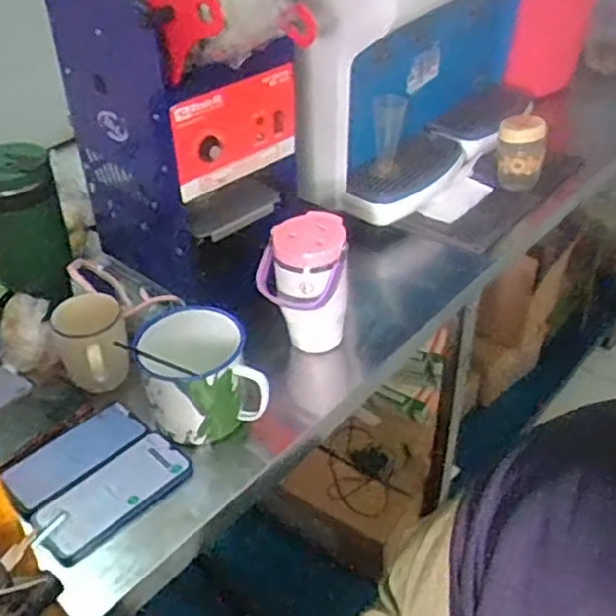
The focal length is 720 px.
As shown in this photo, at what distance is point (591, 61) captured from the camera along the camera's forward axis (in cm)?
156.9

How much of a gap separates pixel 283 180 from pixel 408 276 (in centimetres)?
25.5

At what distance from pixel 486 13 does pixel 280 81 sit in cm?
48.0

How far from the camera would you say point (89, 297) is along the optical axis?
0.904 m

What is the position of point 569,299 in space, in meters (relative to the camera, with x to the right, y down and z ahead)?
(0.683, -0.022, 1.885)

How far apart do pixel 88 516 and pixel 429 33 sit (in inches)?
32.53

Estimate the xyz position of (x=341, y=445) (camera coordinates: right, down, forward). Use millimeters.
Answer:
(67, 278, 1467)

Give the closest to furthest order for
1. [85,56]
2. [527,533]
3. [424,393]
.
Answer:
[527,533] → [85,56] → [424,393]

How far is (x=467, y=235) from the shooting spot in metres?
1.183

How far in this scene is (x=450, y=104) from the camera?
1.343m

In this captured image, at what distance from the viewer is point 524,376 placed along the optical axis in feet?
6.370

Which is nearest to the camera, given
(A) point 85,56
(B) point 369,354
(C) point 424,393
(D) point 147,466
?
(D) point 147,466

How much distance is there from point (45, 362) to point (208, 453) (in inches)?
10.16

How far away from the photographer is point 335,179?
111.5 centimetres

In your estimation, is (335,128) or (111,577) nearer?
(111,577)

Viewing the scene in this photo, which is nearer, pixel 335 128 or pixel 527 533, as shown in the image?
pixel 527 533

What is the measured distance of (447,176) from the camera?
1249 mm

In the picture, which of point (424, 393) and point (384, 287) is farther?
point (424, 393)

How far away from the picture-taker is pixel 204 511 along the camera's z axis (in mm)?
802

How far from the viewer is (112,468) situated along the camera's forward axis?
814 millimetres

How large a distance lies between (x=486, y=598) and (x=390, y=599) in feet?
0.592

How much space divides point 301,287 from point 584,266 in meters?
1.173

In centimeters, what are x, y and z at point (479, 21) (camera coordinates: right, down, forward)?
(28.7, -48.0, 119.0)
